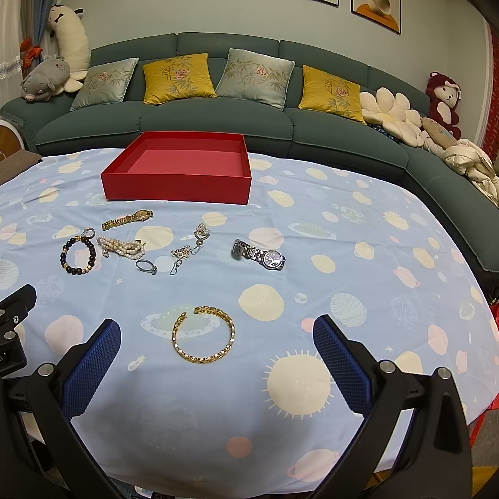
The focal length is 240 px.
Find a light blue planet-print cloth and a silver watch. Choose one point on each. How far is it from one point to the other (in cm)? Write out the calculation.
Light blue planet-print cloth: at (330, 269), depth ≈ 27.1 cm
Silver watch: at (259, 255), depth ≈ 28.4 cm
Offset across the image ≈ 9.2 cm
Depth offset = 28.4 − 27.1 = 1.3 cm
Distance = √(offset across the image² + depth offset²) = √(9.2² + 1.3²) = 9.3 cm
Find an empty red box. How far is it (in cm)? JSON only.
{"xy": [176, 184], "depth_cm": 34.2}
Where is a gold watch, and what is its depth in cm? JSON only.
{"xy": [128, 219], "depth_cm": 32.8}
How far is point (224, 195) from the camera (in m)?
0.351
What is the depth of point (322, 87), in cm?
105.8
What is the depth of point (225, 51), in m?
1.162
